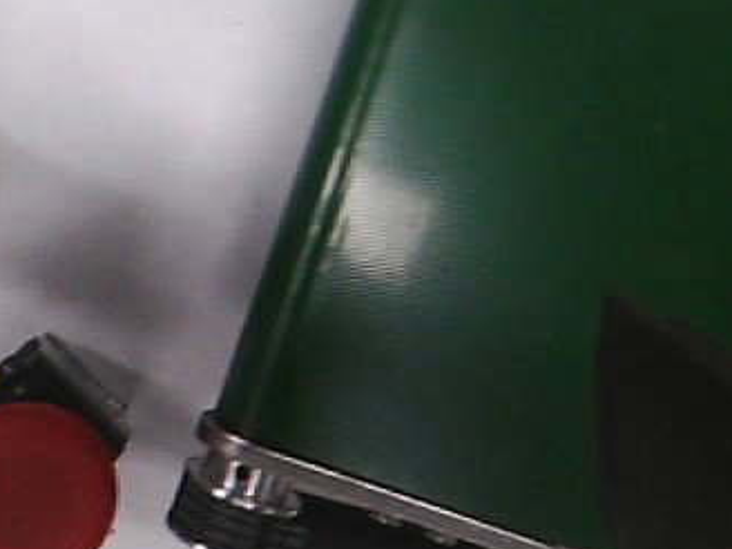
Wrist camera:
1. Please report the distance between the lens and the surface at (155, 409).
approximately 0.31 meters
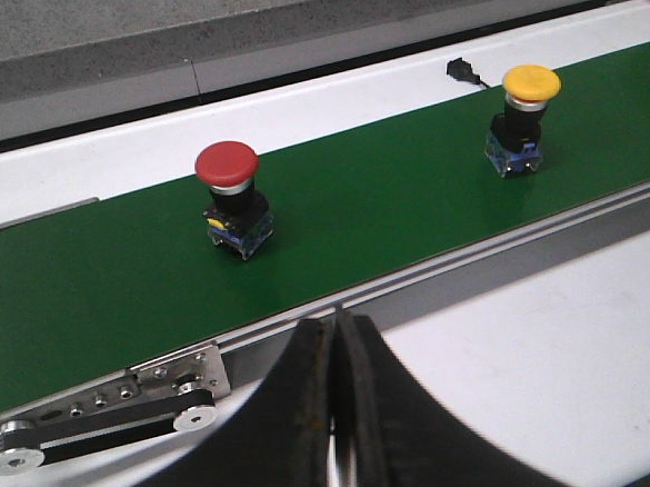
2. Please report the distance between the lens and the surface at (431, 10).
approximately 0.61 meters
